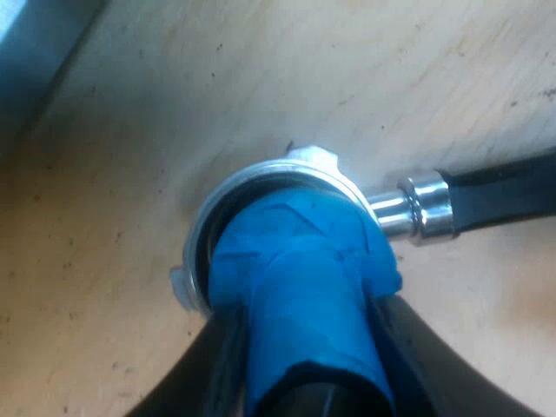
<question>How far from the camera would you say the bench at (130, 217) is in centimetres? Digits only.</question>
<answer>18.2</answer>
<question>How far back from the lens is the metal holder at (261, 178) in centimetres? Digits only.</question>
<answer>14.4</answer>
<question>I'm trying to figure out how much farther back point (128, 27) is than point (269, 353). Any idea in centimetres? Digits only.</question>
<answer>8.9</answer>
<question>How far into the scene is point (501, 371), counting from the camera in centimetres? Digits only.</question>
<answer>21.1</answer>
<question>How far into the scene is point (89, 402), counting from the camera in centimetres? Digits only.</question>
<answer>18.3</answer>
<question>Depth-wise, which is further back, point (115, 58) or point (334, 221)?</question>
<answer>point (115, 58)</answer>
